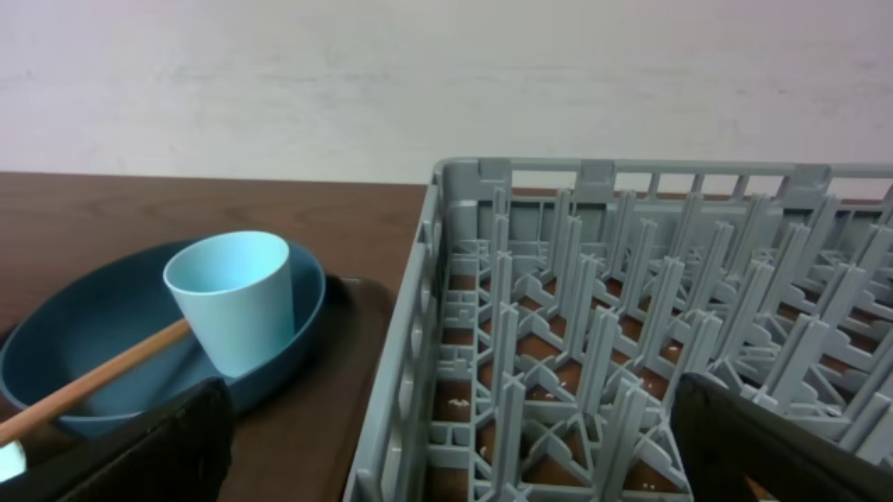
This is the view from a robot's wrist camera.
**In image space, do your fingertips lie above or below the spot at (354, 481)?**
above

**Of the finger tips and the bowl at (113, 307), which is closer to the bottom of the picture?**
the finger tips

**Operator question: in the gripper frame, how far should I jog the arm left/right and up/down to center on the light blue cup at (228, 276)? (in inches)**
left by 5.8 in / down by 2.9 in

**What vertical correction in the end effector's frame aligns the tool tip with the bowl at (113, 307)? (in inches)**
down by 4.4 in

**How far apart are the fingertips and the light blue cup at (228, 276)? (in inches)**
approx. 10.3 in

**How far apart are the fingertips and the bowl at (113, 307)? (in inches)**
approx. 14.0 in

